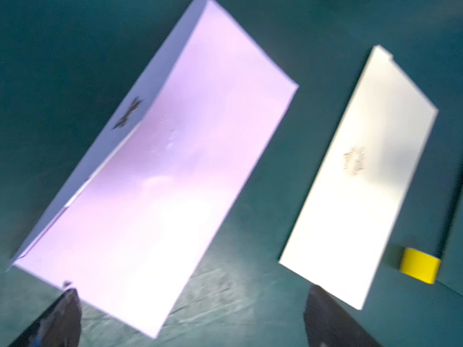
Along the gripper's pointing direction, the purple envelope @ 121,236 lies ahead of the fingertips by 7cm.
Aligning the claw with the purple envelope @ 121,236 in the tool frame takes 5cm to the left and 5cm down.
